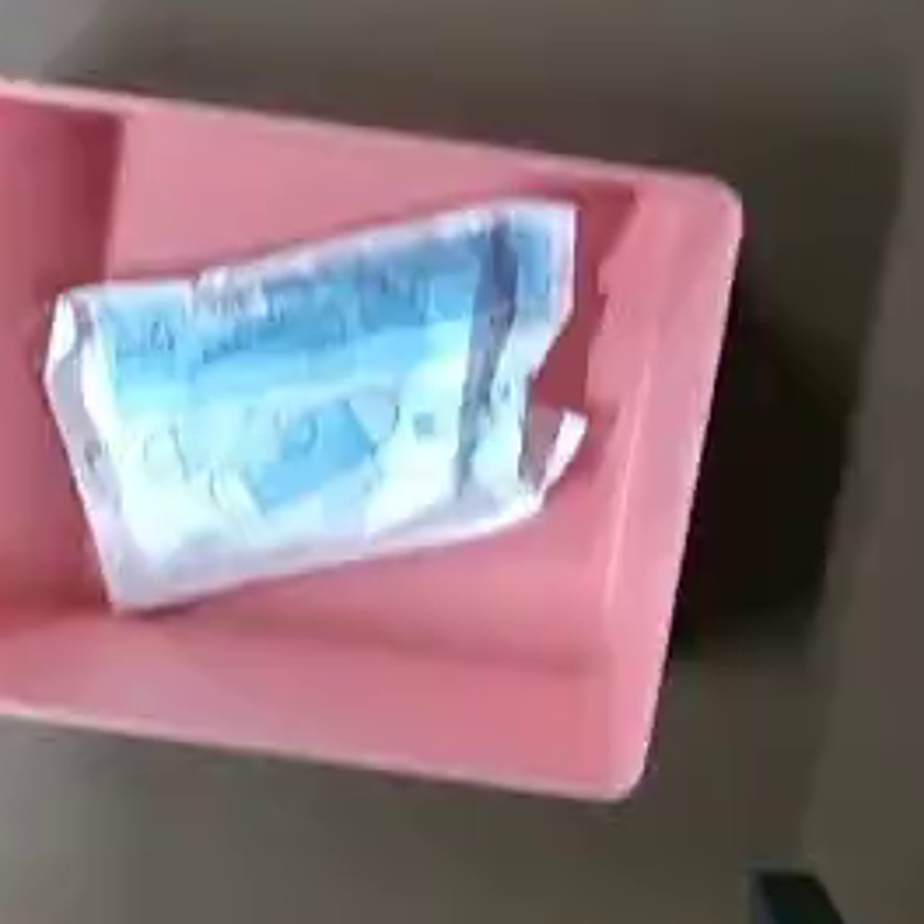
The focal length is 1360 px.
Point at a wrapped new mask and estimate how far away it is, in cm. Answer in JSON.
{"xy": [309, 400], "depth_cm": 57.8}
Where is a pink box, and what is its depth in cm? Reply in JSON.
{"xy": [243, 701], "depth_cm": 55.9}
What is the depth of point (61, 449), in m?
0.616
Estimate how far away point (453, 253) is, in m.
0.569
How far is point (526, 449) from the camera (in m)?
0.586
